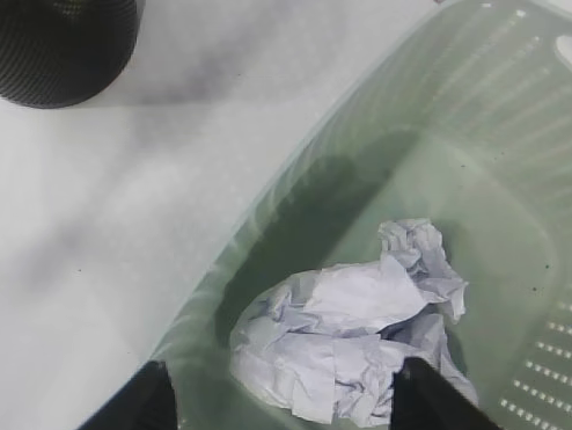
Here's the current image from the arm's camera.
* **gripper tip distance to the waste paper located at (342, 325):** 11 cm
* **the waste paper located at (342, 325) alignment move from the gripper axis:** right by 3 cm, then down by 4 cm
